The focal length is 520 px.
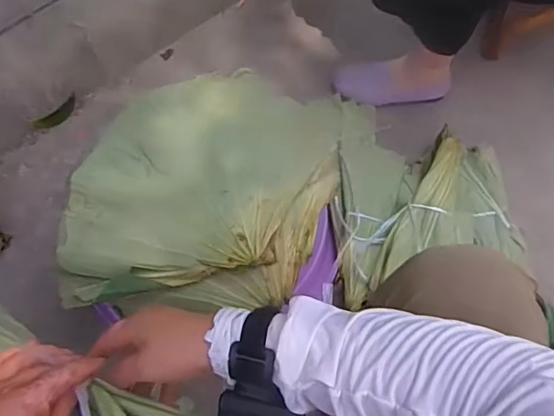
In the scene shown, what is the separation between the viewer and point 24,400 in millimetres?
376

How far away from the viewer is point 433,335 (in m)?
0.367

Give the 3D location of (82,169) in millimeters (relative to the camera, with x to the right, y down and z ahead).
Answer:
(-298, -58, 787)

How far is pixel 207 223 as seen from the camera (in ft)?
2.397

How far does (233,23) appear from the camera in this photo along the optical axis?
1.149 m

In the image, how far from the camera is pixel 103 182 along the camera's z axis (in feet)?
2.516

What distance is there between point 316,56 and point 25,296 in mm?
745

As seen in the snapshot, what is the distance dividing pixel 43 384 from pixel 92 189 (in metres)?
0.419

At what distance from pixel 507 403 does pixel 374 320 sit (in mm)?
102

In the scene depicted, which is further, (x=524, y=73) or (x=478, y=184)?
(x=524, y=73)

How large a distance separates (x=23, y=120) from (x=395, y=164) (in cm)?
74.6

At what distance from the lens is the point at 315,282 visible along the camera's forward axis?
914mm

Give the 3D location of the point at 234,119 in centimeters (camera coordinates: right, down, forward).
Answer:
(-6.9, -13.8, 81.9)

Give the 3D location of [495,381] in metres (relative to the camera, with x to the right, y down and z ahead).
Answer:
(0.137, 0.109, 0.335)

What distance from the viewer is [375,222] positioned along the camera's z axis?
90.8cm

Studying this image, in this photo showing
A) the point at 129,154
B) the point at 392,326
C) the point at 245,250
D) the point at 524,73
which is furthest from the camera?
the point at 524,73

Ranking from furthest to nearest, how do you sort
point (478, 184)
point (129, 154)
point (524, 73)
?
point (524, 73) → point (478, 184) → point (129, 154)

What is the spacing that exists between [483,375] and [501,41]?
925 millimetres

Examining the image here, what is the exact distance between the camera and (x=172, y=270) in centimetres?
72.9

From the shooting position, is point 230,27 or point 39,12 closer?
point 39,12

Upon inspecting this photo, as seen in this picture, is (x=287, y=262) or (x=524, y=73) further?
(x=524, y=73)

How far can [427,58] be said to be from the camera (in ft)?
3.445

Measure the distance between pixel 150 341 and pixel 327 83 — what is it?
2.682ft
